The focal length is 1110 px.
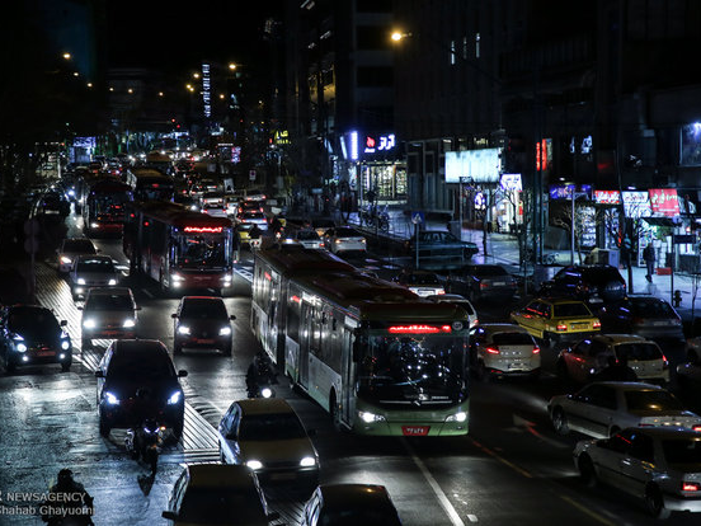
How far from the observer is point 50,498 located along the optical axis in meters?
14.2

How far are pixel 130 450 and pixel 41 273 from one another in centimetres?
3356

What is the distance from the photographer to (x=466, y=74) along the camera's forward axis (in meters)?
76.7

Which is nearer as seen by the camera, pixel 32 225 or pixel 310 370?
pixel 310 370

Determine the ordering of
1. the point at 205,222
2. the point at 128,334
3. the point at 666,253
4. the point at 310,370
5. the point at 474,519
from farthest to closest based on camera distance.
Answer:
the point at 666,253 → the point at 205,222 → the point at 128,334 → the point at 310,370 → the point at 474,519

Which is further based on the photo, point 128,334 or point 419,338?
point 128,334

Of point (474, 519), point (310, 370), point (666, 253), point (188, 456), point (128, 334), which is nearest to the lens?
point (474, 519)

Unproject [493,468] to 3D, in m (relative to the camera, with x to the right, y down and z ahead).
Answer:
(2.49, 3.57, 19.41)

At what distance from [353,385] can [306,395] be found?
5686mm

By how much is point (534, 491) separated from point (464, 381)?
3.11 m

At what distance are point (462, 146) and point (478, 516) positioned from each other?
64.7 m

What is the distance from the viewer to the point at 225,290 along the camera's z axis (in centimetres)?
4603

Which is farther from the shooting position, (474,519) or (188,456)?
(188,456)

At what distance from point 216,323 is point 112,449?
10.9m

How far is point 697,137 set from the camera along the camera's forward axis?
46.7 meters

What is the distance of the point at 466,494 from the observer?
17524mm

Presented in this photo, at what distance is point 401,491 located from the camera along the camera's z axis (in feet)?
57.8

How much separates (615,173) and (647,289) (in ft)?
30.1

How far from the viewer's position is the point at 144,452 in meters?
18.9

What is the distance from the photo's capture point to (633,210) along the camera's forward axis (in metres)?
48.8

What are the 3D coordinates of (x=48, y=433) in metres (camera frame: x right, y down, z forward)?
(-5.95, 3.37, 21.85)

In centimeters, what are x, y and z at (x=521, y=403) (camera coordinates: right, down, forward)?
(395, 325, 2579)

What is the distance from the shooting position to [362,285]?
23.3 m
